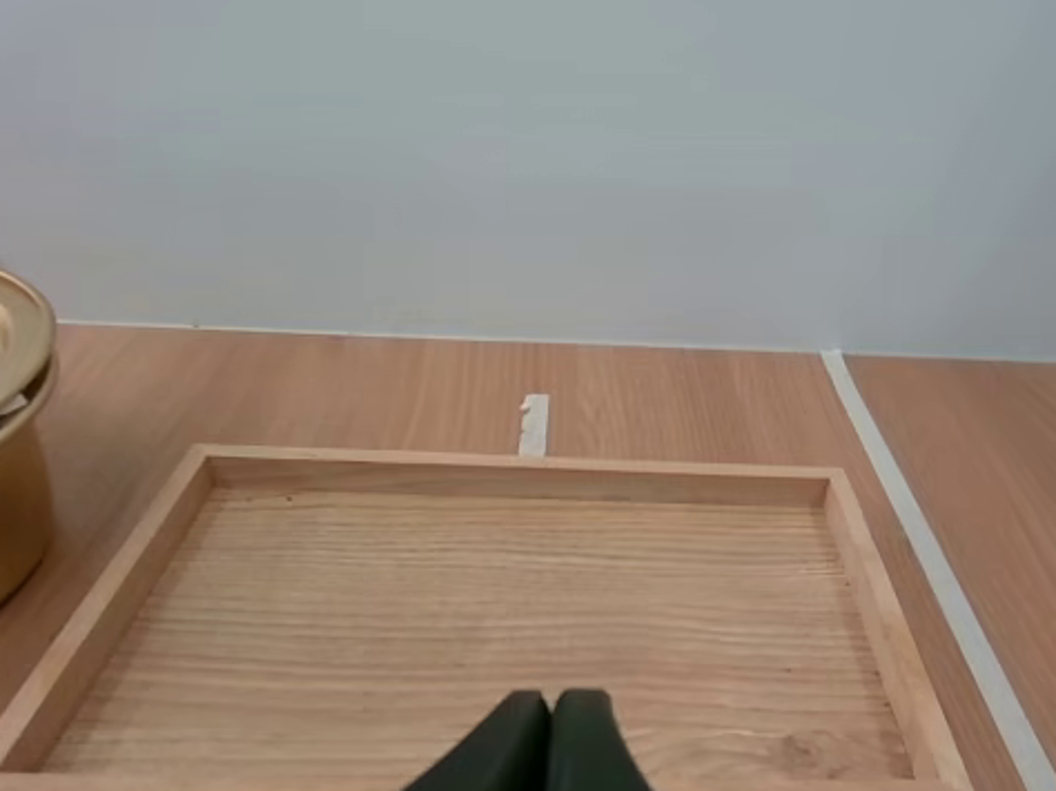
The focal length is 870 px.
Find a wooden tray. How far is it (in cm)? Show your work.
Position in the image: (308, 618)
Endpoints: (50, 650), (917, 653)
Span in pixels = sqrt((917 - 50)^2 + (653 - 650)^2) = 867 px
Real span ≈ 26.0 cm
Depth = focal length * real span / span in pixels = 870 * 26.0 / 867 = 26.1 cm
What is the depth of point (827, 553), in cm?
33.6
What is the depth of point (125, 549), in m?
0.29
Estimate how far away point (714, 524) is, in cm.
34.5
